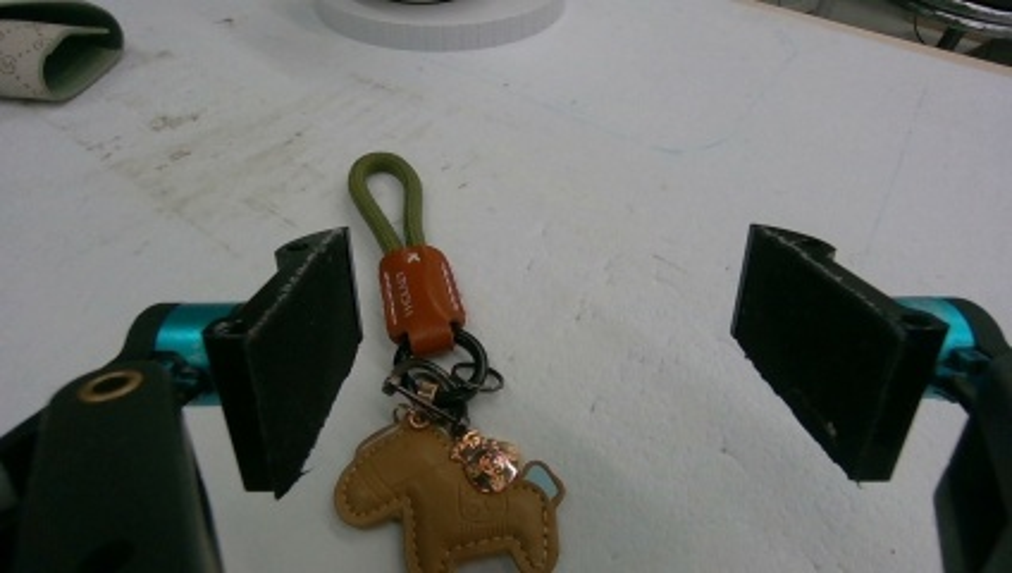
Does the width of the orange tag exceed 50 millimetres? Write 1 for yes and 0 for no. 0
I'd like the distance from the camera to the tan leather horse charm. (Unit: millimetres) 124 millimetres
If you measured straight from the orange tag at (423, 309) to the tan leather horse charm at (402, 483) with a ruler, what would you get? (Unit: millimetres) 51 millimetres
